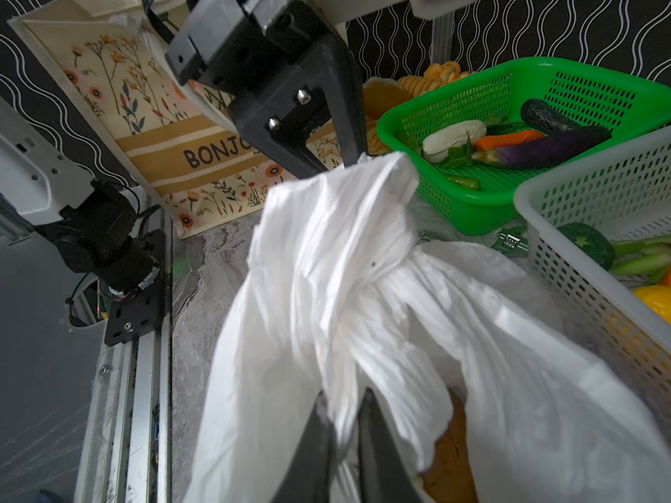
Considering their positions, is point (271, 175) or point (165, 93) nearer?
point (165, 93)

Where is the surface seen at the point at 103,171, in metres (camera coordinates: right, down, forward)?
(-0.488, -0.160, 0.607)

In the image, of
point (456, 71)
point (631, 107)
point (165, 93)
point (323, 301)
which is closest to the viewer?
point (323, 301)

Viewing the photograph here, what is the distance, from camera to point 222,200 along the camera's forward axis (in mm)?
488

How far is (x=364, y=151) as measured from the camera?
14.7cm

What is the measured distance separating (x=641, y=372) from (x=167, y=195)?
59.8 centimetres

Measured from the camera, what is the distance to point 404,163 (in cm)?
10.3

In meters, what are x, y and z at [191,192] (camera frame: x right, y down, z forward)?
(-0.229, -0.090, 0.456)

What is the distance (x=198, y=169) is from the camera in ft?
1.415

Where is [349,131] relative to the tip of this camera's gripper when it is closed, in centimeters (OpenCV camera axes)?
(0.5, -10.5, 4.6)

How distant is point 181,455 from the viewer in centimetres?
29.4

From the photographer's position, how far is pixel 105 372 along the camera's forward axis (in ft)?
1.187

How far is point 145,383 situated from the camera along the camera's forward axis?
345 mm

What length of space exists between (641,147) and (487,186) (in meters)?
0.171

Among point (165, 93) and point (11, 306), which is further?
point (11, 306)

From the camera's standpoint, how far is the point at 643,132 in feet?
1.084

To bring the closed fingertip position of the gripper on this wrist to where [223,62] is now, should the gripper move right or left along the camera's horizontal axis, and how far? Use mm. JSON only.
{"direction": "left", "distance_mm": 53}

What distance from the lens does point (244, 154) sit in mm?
444

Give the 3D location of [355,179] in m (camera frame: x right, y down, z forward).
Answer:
(0.007, -0.024, 0.097)

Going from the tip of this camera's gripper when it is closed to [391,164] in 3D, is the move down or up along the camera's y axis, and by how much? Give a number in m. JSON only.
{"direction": "up", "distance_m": 0.078}

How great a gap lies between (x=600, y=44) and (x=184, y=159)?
2.199 ft

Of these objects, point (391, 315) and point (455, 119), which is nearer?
point (391, 315)

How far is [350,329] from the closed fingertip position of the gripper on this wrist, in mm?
23

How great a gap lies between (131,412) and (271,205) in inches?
14.28

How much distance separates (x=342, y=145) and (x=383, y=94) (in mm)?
554

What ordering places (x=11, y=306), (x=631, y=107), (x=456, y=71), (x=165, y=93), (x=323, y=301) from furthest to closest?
(x=456, y=71)
(x=11, y=306)
(x=631, y=107)
(x=165, y=93)
(x=323, y=301)

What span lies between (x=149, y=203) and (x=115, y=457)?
43.1 centimetres
